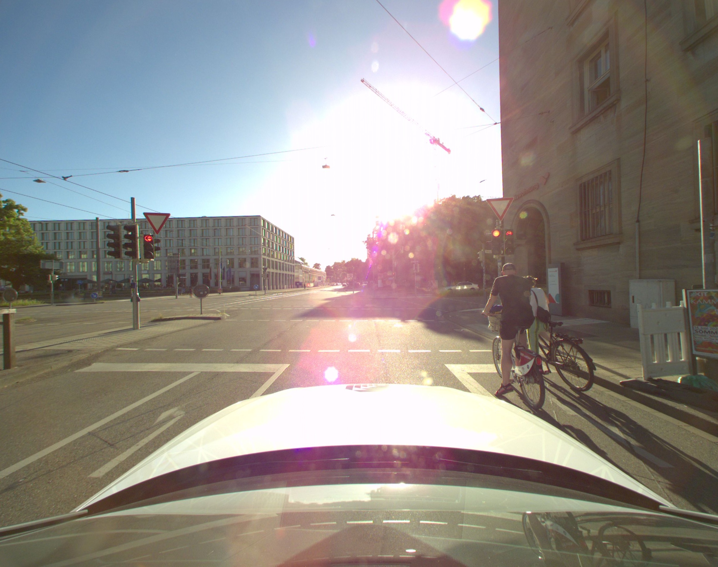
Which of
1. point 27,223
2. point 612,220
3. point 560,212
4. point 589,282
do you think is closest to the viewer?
point 612,220

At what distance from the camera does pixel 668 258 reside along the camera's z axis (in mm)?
6596

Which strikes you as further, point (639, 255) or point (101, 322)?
point (101, 322)

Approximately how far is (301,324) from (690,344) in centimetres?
948

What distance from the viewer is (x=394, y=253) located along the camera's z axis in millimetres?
44319

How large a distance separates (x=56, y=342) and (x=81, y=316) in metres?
10.4

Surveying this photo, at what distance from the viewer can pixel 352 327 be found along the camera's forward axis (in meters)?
9.53

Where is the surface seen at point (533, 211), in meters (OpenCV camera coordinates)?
(8.07, -3.31, 12.79)

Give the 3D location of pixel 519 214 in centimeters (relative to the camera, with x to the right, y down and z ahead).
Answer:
(753, -320, 1299)

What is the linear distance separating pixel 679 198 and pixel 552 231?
434 centimetres

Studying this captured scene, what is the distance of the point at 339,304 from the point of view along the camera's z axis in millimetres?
19113

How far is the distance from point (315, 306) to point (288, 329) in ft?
28.4

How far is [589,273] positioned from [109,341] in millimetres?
14596

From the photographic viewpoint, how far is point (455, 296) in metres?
24.1

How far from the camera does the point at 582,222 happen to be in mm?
9224

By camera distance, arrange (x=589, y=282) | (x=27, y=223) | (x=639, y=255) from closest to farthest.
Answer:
(x=639, y=255) → (x=589, y=282) → (x=27, y=223)

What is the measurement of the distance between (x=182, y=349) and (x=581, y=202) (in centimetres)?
1288

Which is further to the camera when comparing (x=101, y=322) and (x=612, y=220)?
(x=101, y=322)

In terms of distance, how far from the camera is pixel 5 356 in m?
5.88

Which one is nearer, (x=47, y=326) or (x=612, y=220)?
(x=612, y=220)

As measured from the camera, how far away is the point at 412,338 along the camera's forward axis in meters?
7.59

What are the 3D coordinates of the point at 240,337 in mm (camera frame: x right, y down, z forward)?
(-3579, 1595, 7798)

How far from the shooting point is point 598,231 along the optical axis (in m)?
8.60
